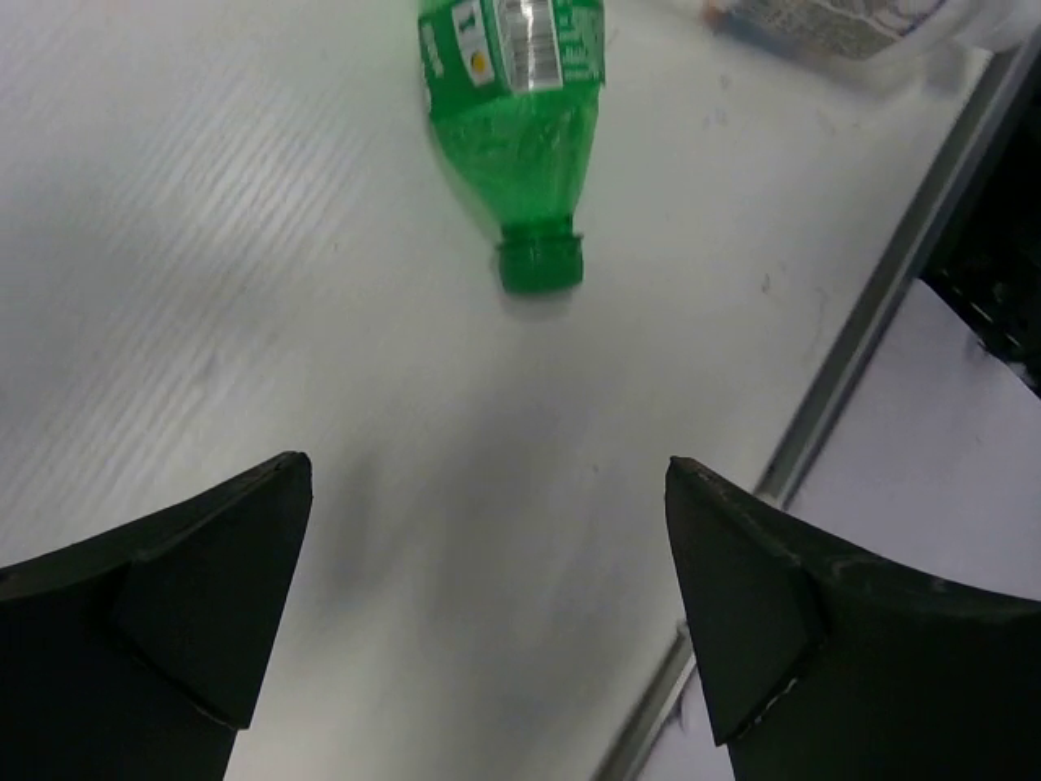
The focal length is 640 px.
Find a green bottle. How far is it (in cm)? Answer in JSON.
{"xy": [511, 65], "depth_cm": 18.6}
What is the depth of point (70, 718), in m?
0.07
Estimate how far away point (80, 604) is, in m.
0.07
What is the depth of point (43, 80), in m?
0.20
